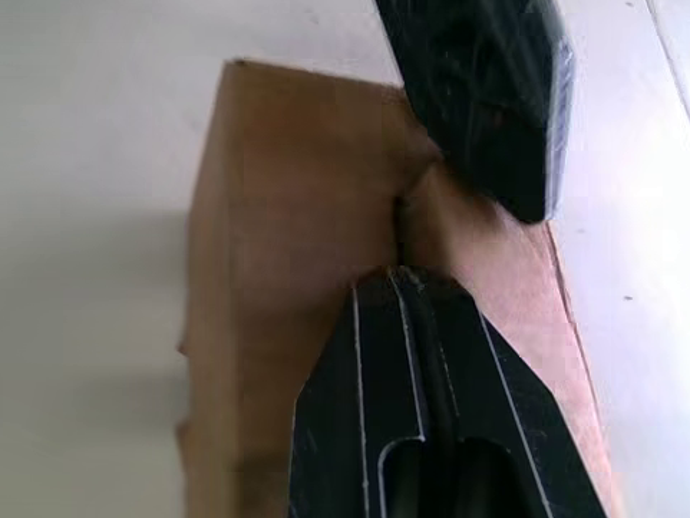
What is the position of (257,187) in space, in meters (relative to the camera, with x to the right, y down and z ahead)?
(-0.015, -0.012, 0.097)

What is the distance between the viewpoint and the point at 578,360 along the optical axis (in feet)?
0.34

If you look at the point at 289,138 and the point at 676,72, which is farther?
the point at 676,72

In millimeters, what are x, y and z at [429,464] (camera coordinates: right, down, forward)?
(9, 22, 62)

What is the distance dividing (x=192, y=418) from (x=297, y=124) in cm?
6.4

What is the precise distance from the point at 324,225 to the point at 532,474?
0.06m

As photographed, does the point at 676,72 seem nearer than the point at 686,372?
No

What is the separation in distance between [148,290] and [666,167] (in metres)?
0.21

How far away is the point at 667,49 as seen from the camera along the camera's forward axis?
268 millimetres

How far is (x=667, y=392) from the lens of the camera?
0.622ft

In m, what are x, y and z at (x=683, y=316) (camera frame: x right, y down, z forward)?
(0.122, 0.021, 0.206)

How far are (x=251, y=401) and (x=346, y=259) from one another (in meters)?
0.03

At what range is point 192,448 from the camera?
116 millimetres

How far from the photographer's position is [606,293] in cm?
19.8

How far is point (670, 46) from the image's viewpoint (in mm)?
268

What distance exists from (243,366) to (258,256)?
0.02m

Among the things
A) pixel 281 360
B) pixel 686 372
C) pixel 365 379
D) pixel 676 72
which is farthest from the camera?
pixel 676 72

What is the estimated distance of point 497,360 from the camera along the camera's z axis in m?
0.07

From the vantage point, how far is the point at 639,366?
19.0 centimetres

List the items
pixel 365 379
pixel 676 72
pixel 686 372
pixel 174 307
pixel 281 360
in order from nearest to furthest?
pixel 365 379 < pixel 281 360 < pixel 174 307 < pixel 686 372 < pixel 676 72

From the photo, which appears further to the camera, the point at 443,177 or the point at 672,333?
the point at 672,333

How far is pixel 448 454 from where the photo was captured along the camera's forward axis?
0.200 feet
